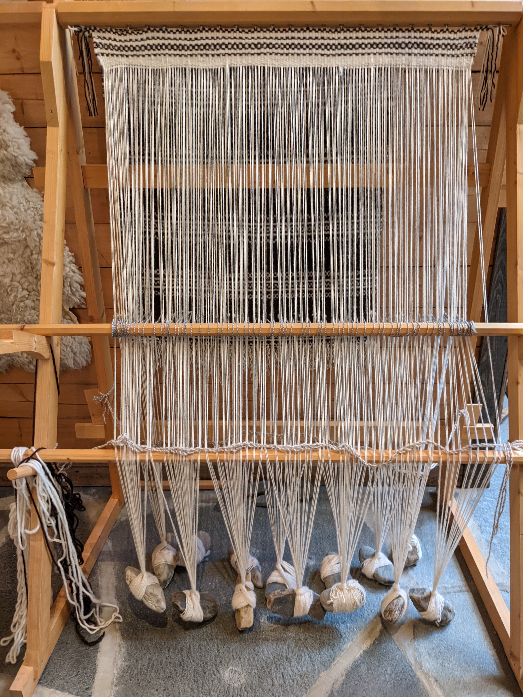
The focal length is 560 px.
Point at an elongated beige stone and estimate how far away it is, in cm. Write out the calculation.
Pixel: (150, 593)
Edge pixels: (126, 567), (164, 610)
Size in pixels = sqrt((164 - 126)^2 + (610 - 567)^2) = 57 px
Real size: about 14.3 cm
Distance = focal length * real size / size in pixels = 560 * 14.3 / 57 = 140.5 cm
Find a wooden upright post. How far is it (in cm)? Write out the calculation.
Pixel: (90, 246)
Edge pixels: (65, 37), (121, 500)
Size in pixels = sqrt((121 - 65)^2 + (500 - 37)^2) = 466 px
Real size: about 126.8 cm
Distance = focal length * real size / size in pixels = 560 * 126.8 / 466 = 152.4 cm
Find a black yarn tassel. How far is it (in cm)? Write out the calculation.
Pixel: (70, 506)
Edge pixels: (55, 464), (83, 562)
Size in pixels = sqrt((83 - 55)^2 + (562 - 464)^2) = 102 px
Real size: about 25.7 cm
Distance = focal length * real size / size in pixels = 560 * 25.7 / 102 = 141.1 cm
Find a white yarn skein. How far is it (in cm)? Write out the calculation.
Pixel: (63, 541)
Edge pixels: (18, 448), (99, 629)
Size in pixels = sqrt((99 - 18)^2 + (629 - 448)^2) = 198 px
Real size: about 46.9 cm
Distance = focal length * real size / size in pixels = 560 * 46.9 / 198 = 132.6 cm
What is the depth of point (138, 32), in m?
1.29
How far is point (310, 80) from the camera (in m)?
1.31
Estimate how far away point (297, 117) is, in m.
1.33
